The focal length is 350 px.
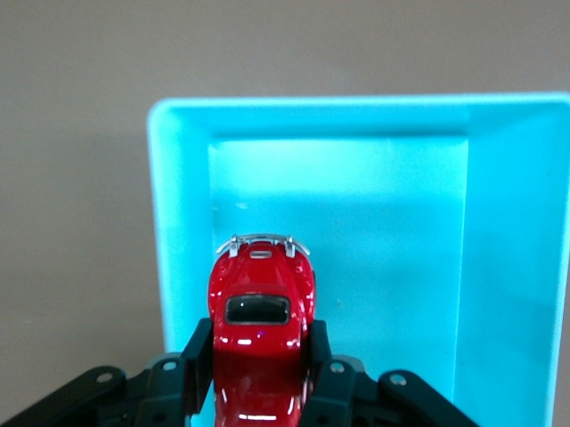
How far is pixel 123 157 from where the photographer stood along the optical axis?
291mm

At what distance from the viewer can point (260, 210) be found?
29.6cm

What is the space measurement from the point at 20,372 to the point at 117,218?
17.4 cm

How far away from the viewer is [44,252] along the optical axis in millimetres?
301

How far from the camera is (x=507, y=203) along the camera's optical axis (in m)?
0.245

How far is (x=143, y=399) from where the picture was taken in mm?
98

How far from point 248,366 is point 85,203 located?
9.55 inches

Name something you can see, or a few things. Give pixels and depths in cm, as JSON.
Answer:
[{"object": "red beetle toy", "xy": [259, 312], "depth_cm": 12.9}]

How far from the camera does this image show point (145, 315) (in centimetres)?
31.0

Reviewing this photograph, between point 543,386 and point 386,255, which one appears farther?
point 386,255

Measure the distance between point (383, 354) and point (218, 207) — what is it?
20.1 centimetres

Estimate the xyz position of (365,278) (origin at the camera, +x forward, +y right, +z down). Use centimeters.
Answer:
(30.6, 6.9, 5.7)

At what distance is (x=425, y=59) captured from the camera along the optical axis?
28.4 centimetres

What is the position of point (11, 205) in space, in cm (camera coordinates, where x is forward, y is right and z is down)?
(29.5, -23.9, -0.9)

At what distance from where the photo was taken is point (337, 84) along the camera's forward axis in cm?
28.6

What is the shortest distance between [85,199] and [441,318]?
0.333 metres

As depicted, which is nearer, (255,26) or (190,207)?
(190,207)

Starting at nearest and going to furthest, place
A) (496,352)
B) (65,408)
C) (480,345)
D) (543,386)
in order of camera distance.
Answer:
1. (65,408)
2. (543,386)
3. (496,352)
4. (480,345)
